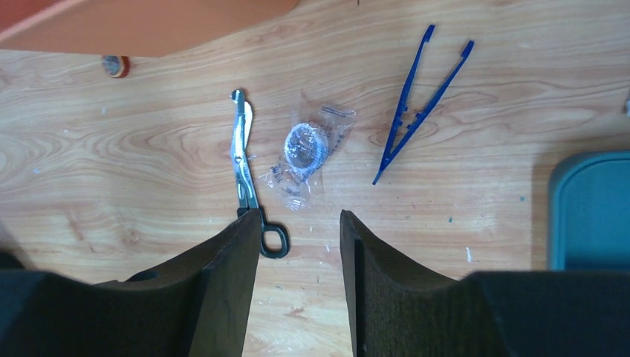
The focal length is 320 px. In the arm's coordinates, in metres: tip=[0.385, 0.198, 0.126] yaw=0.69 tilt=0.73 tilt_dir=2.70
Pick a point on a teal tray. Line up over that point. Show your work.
Teal tray: pixel (589, 182)
Spot straight below the gripper: (351, 175)
Gap right in the picture ~ 0.145 m
Gap up in the picture ~ 0.007 m, ignoring height (the point only appears below the landing spot because of the viewpoint)
Picture right, in the arm's axes = (cos(yaw), sin(yaw)) = (cos(0.69), sin(0.69)) = (0.771, 0.637)
Picture up, in the arm's axes = (-sin(yaw), cos(yaw)) = (-0.637, 0.771)
Move = gap right * picture right + gap up * picture up = 0.145 * (0.771, 0.637) + 0.007 * (-0.637, 0.771) = (0.107, 0.098) m
Goal = tip + move = (0.385, 0.198) + (0.107, 0.098) = (0.492, 0.296) m
Distance to move = sqrt(0.107**2 + 0.098**2) = 0.145 m
Already lined up (within 0.02 m)? 0.145 >= 0.02, so no
